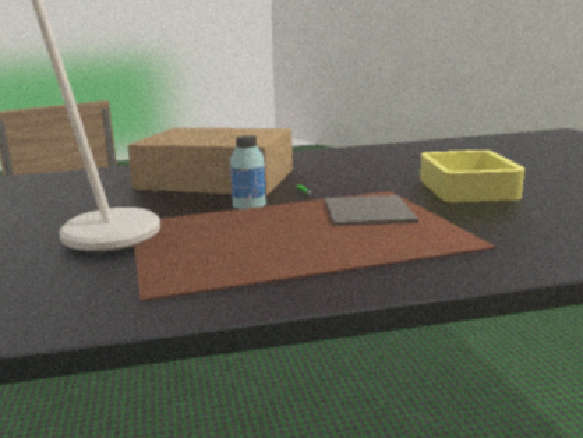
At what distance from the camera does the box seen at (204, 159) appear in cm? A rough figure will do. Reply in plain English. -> The box seen at (204, 159) sits about 83cm away.
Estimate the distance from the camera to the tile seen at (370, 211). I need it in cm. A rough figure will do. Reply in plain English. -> Roughly 72cm from the viewpoint.
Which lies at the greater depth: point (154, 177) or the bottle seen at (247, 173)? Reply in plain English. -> Point (154, 177) is further away.
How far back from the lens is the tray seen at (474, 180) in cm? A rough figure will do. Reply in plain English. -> I'd estimate 77cm.
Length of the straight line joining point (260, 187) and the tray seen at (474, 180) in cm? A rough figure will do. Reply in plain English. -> Best guess: 30cm.
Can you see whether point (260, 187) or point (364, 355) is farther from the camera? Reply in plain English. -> Farther: point (364, 355)
